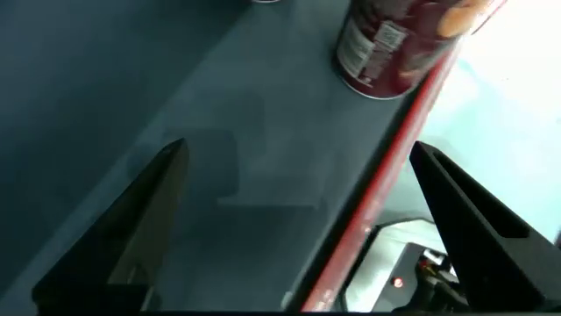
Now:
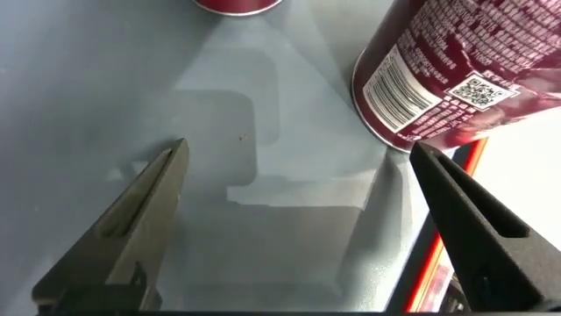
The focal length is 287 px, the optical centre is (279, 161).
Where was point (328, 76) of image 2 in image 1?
[317, 49]
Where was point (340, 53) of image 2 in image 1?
[327, 35]
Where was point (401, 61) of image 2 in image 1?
[358, 28]
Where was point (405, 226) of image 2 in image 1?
[365, 147]
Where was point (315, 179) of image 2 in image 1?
[304, 113]
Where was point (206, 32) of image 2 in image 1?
[235, 17]
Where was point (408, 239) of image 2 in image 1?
[368, 155]
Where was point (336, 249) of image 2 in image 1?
[316, 158]
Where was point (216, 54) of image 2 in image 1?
[241, 32]
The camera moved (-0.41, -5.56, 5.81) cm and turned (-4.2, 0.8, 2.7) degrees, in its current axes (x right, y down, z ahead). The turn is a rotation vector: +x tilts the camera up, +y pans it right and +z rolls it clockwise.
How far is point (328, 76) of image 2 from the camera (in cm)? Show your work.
In image 1: (317, 49)
Lens distortion: small
With the camera's turn undone = (317, 49) rotated by (4.2, -0.8, -2.7) degrees = (308, 23)
Parallax in y = 23 - 76 = -53 px
Pixels from centre = 23 - 161 = -138 px
Depth = (focal length · move down - pixels from centre · move ahead) / parallax = (287 · (-5.56) - (-138) · 5.81) / (-53) = (-1595.72 - (-801.78)) / (-53) = -793.94 / (-53) = 15.0 cm
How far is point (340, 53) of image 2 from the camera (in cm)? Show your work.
In image 1: (327, 35)
Lens distortion: small
With the camera's turn undone = (327, 35) rotated by (4.2, -0.8, -2.7) degrees = (318, 7)
Parallax in y = 7 - 53 = -46 px
Pixels from centre = 7 - 161 = -154 px
Depth = (focal length · move down - pixels from centre · move ahead) / parallax = (287 · (-5.56) - (-154) · 5.81) / (-46) = (-1595.72 - (-894.74)) / (-46) = -700.98 / (-46) = 15.2 cm
